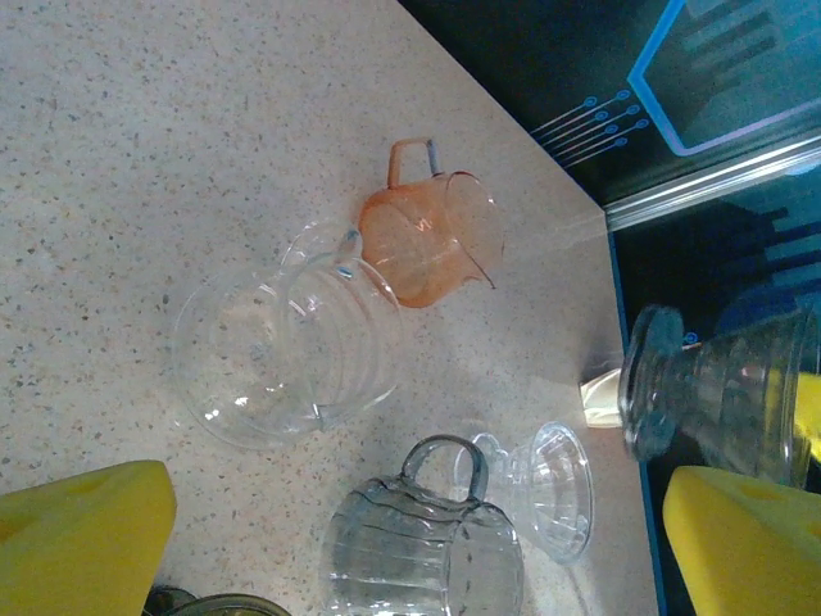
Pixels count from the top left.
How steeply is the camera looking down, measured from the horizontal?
39°.
